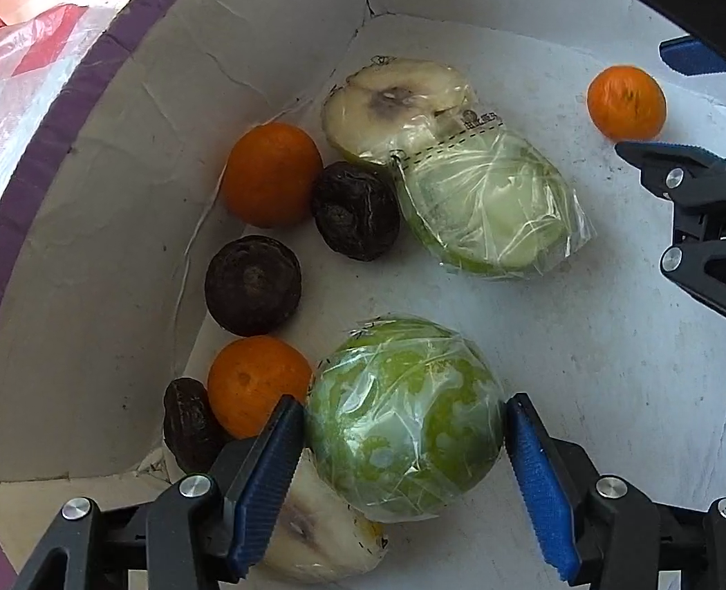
Along the camera's viewing axis, the dark fruit at pixel (189, 425) is 5.8 in out.
Comparing how far the orange at pixel (258, 386) and the green wrapped fruit at pixel (403, 418) are from the camera, the nearer is the green wrapped fruit.
Point (693, 167) sits 3.6 in from the camera.
From where the picture was taken, the white box at pixel (576, 324) is about 6.0 in away.
In camera coordinates, point (621, 216) has a depth of 6.3 in.
Relative to the camera, point (135, 150) sits at a depth of 5.0 in.
Measured from the camera, point (562, 436) is 5.6 in away.
